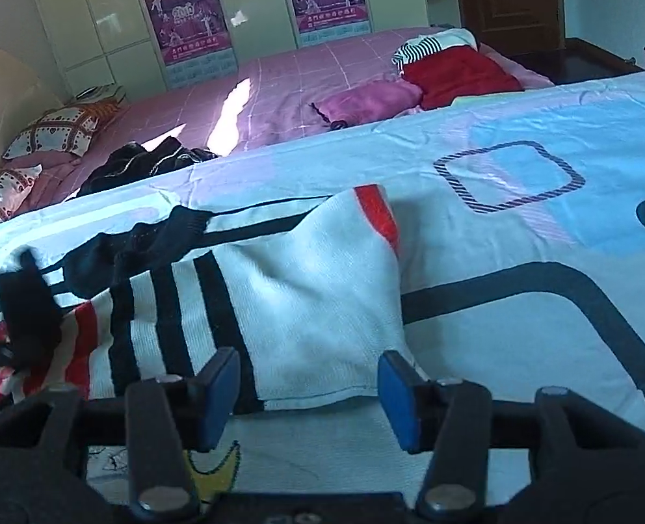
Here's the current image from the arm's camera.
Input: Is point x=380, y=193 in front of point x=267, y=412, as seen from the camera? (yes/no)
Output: No
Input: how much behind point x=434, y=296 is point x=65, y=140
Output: 1.277 meters
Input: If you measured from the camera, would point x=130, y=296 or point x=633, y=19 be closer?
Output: Point x=130, y=296
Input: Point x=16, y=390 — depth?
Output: 0.278 meters
